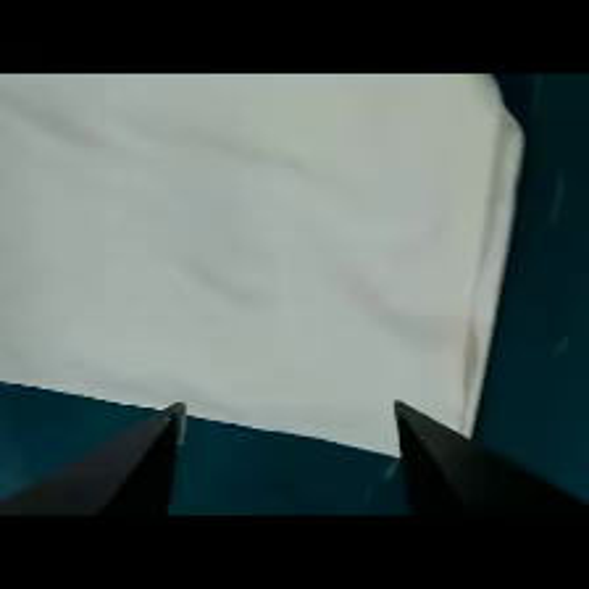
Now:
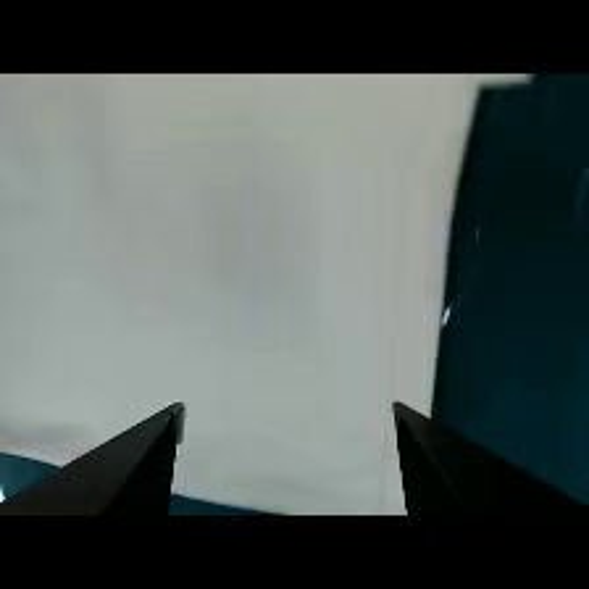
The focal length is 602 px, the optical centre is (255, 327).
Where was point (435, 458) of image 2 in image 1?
on the gripper
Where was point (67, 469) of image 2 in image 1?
on the gripper
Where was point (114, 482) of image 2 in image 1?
on the gripper
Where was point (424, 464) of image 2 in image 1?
on the gripper
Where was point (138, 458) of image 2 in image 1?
on the gripper
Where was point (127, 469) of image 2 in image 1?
on the gripper
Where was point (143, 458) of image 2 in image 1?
on the gripper
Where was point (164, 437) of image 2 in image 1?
on the gripper
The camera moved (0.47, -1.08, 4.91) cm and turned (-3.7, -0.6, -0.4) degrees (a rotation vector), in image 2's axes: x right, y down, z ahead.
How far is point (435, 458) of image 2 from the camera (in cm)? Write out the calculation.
Match in image 1: it moves with the camera, so can't triangulate
Depth ≈ 13.2 cm
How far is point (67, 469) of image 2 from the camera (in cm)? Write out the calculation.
Match in image 1: it moves with the camera, so can't triangulate
Depth ≈ 12.4 cm
